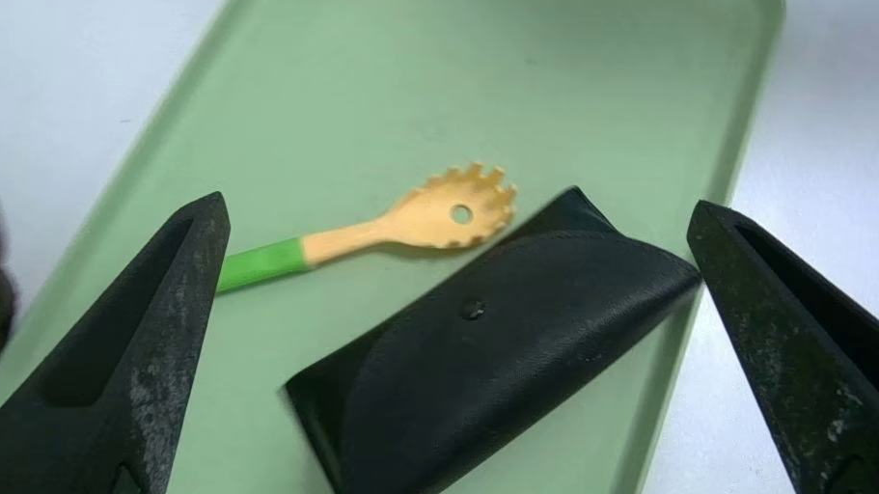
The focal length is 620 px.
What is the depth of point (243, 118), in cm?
31.0
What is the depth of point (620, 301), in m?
0.25
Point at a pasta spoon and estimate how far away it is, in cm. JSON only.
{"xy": [435, 218], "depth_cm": 28.5}
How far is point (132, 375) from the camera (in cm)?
7.9
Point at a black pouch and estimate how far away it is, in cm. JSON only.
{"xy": [513, 357], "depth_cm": 24.2}
